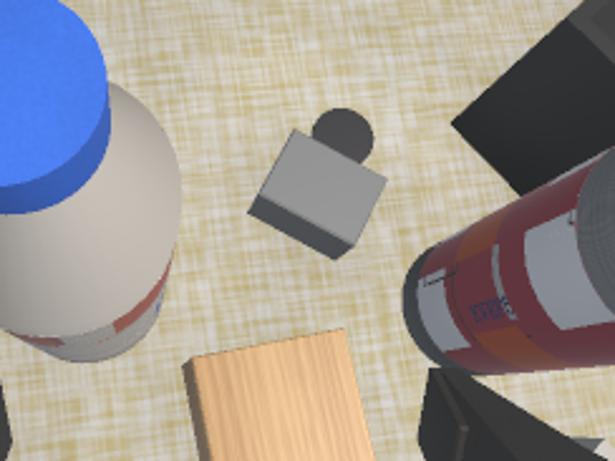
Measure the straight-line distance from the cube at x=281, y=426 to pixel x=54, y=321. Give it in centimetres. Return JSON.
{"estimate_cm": 8.8}
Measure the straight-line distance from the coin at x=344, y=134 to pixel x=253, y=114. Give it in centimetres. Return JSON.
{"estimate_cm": 3.7}
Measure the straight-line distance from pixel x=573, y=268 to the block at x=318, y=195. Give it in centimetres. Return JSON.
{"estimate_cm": 9.3}
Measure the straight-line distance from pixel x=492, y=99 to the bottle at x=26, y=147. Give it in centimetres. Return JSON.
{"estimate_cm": 20.5}
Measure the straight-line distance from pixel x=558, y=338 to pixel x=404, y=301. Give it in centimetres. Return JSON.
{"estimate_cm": 7.9}
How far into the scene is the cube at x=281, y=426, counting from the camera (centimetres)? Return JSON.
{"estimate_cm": 18.7}
